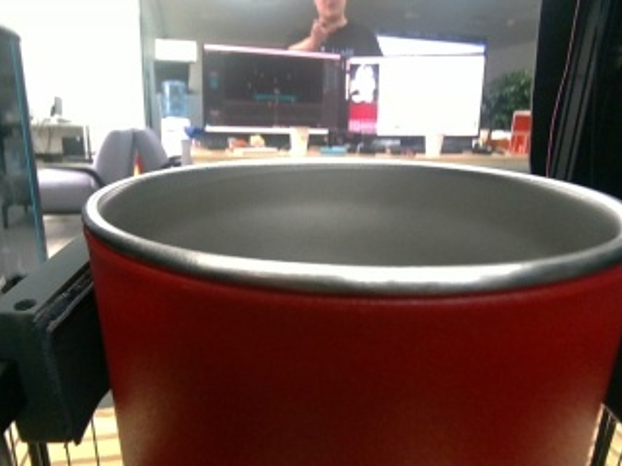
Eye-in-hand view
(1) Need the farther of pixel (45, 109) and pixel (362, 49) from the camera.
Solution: pixel (45, 109)
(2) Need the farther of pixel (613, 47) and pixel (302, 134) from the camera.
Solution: pixel (302, 134)
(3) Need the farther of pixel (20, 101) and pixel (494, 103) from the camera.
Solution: pixel (494, 103)
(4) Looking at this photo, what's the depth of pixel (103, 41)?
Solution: 3.71 m
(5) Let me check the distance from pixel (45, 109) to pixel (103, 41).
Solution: 0.82 m
